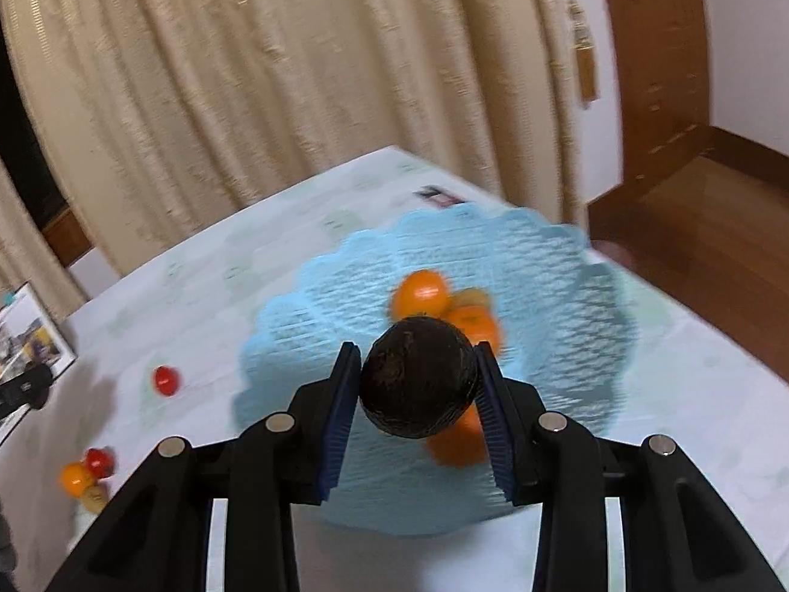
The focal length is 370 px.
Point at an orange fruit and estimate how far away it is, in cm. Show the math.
Location: (421, 293)
Edge pixels: (393, 296), (448, 291)
Size in the image = √((448 − 393)² + (296 − 291)²) = 55 px
Physical size ≈ 3.6 cm
Depth = focal length × physical size / size in the image = 370 × 3.6 / 55 = 24.2 cm
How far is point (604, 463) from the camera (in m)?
0.065
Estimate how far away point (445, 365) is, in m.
0.105
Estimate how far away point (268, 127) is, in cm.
69.4
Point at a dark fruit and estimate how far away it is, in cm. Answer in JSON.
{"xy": [421, 377], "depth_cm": 10.3}
